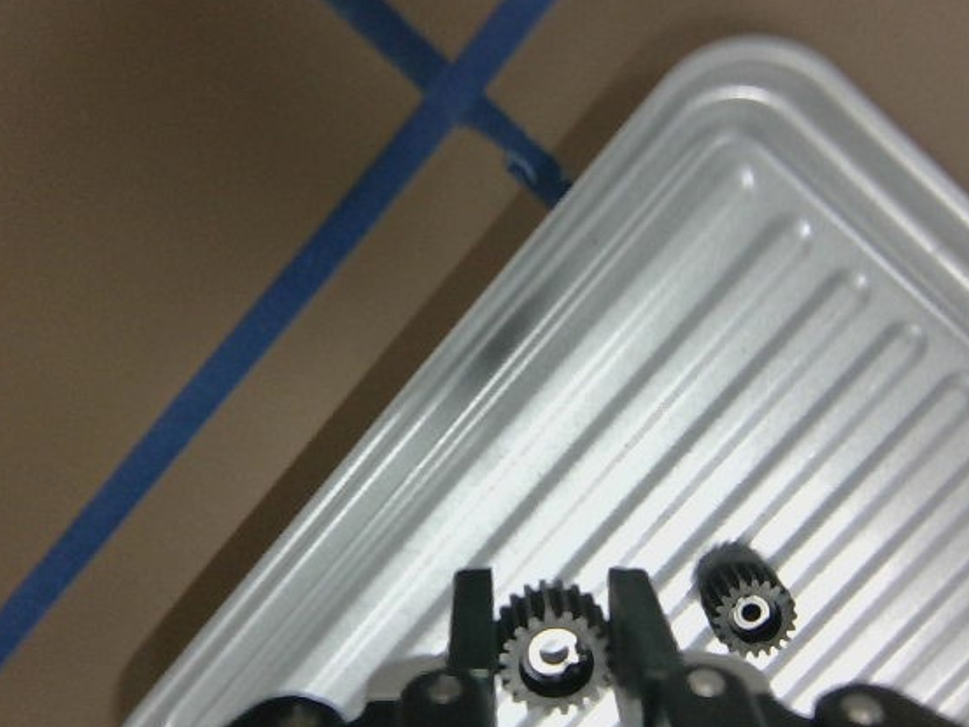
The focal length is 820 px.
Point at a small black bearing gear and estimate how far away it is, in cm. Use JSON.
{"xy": [745, 599], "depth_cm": 20.6}
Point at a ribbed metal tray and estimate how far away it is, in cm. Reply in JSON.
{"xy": [764, 337], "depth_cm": 20.6}
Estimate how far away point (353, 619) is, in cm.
21.5
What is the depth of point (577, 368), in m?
0.21
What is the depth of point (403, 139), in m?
0.20
